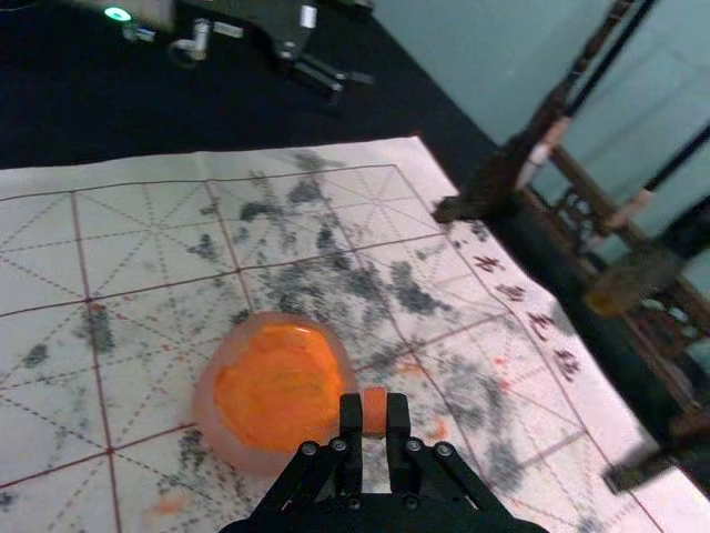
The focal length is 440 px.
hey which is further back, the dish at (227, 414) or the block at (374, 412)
the dish
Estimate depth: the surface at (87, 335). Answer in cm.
26.3 cm
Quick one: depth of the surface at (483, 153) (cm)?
51.5 cm
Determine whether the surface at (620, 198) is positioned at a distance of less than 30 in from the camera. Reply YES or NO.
YES
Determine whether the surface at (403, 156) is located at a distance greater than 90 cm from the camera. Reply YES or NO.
NO
